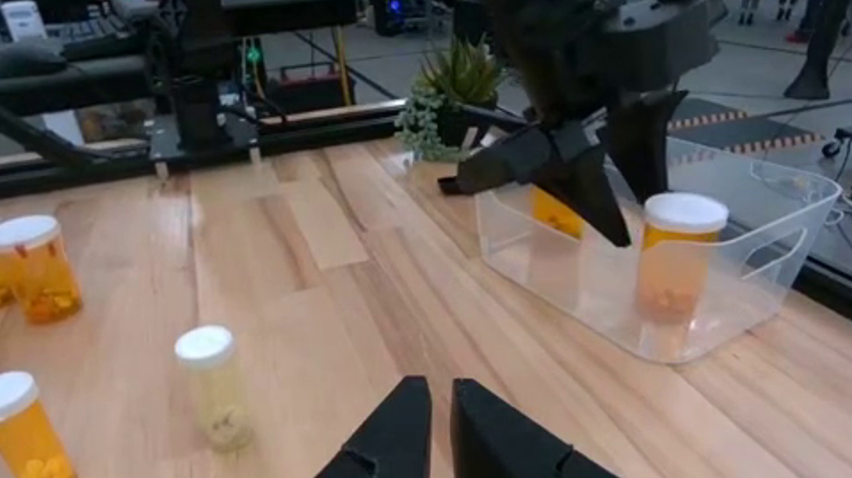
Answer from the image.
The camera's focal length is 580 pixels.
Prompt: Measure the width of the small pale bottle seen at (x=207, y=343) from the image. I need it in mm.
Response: ~25 mm

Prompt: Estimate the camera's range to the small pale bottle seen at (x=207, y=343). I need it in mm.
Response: ~276 mm

